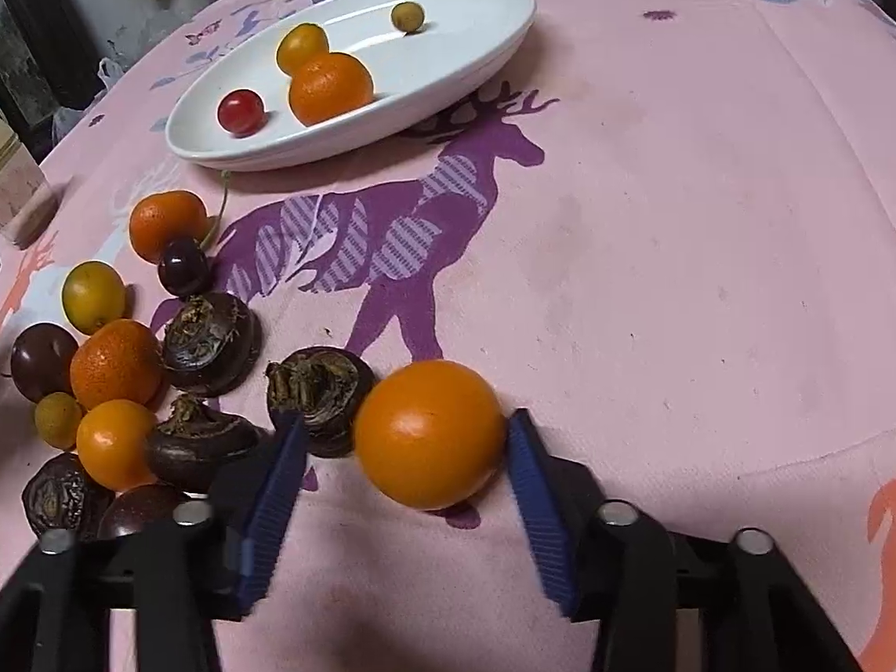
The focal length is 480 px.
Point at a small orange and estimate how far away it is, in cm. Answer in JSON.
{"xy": [428, 431], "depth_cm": 10.6}
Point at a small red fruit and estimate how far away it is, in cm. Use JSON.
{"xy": [241, 113], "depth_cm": 27.3}
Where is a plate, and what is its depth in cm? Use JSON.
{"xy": [480, 14], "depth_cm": 29.2}
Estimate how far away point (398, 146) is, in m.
0.237
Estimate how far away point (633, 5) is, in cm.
27.2
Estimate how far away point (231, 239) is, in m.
0.232
